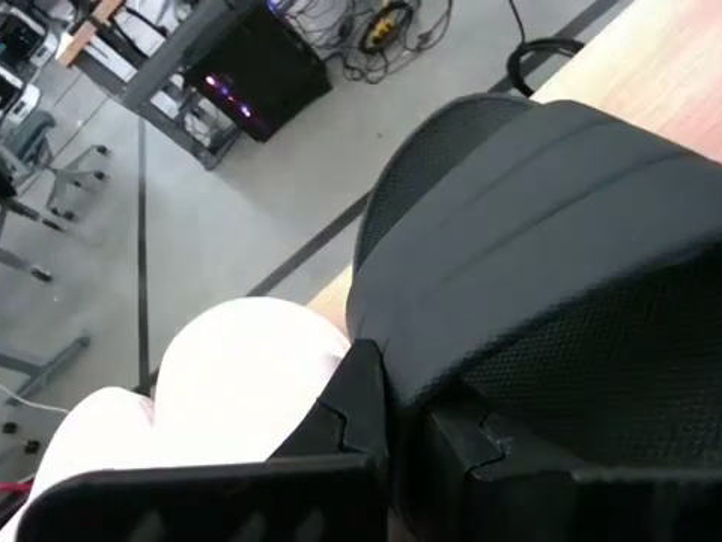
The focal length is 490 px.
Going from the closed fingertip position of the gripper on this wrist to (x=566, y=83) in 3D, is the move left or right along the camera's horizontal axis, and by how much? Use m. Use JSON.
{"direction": "right", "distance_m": 0.148}

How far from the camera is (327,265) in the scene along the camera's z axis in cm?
173.3

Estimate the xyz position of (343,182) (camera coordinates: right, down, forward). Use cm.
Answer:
(-6.8, -33.9, 188.8)

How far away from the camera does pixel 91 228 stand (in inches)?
126.22

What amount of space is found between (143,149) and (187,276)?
1506 mm

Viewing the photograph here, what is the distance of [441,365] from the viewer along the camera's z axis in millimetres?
88

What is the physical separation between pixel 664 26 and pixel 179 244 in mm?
2348

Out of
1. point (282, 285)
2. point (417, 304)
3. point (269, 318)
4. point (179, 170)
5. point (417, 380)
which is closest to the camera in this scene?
point (417, 380)

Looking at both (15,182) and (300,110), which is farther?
(15,182)

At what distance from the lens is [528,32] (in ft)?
5.544

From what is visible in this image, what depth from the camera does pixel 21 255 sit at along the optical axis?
12.271 feet

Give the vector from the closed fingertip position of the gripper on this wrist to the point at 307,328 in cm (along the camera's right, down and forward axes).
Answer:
(-2.5, -0.1, 5.2)

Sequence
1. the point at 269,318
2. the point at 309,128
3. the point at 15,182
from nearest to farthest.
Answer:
the point at 269,318 → the point at 309,128 → the point at 15,182

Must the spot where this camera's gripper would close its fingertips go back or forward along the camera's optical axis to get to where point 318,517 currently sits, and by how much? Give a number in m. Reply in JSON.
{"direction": "back", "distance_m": 0.075}

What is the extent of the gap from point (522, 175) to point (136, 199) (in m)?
3.246

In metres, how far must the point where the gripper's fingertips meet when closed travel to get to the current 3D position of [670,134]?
0.289

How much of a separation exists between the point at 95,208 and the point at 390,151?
8.038 ft

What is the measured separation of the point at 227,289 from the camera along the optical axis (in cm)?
201.0

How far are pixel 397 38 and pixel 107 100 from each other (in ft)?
10.974

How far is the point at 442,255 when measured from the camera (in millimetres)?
108

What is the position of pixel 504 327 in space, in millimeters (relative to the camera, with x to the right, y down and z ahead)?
(25, 10, 87)

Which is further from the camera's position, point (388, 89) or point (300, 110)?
point (300, 110)

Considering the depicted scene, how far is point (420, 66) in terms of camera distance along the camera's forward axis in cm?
193.9

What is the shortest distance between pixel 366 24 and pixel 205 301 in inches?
57.84

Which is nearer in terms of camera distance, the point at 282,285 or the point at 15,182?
the point at 282,285

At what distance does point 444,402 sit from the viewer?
76mm

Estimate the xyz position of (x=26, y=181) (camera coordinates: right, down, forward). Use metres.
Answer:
(-2.413, -0.644, 3.413)
